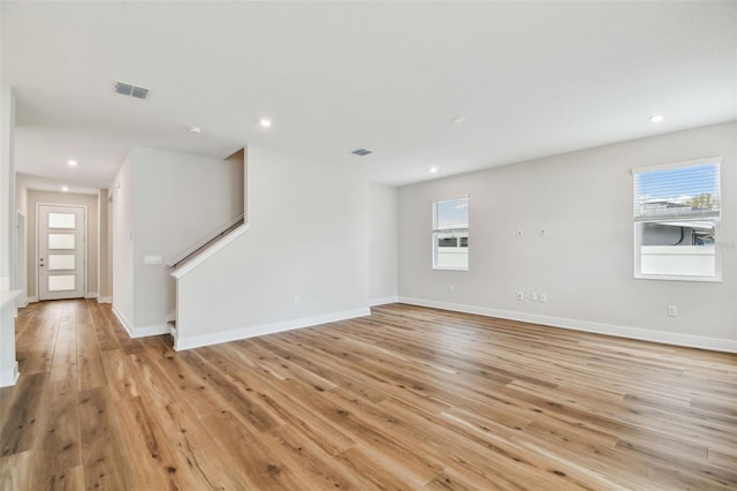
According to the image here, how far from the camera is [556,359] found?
3568 millimetres

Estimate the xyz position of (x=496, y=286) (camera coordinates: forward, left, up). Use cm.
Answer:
(582, -233, -74)

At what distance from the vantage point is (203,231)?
5.12 m

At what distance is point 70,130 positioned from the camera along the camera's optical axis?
390 centimetres

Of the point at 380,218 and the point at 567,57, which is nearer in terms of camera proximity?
the point at 567,57

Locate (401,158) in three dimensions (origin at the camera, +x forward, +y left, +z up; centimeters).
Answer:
(525, -54, 142)

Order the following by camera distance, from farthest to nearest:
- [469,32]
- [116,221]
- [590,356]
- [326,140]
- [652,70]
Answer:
[116,221] > [326,140] > [590,356] > [652,70] > [469,32]

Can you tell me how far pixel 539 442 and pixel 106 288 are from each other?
9295 millimetres

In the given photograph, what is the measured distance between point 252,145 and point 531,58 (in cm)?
359

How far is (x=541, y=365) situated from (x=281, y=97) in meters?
3.80

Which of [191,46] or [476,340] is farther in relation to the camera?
[476,340]

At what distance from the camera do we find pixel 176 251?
485 centimetres

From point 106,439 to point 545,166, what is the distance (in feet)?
20.1

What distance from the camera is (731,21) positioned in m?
2.12

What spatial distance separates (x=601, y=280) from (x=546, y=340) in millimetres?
1324

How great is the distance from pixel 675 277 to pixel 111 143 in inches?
303

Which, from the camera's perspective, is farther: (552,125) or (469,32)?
(552,125)

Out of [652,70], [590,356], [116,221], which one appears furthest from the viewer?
[116,221]

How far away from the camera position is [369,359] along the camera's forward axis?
3.58 metres

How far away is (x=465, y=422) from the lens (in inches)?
88.2

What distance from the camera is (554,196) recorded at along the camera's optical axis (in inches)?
203

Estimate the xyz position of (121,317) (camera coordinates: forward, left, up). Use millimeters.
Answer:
(5465, 4209, -1226)

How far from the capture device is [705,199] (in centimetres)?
399
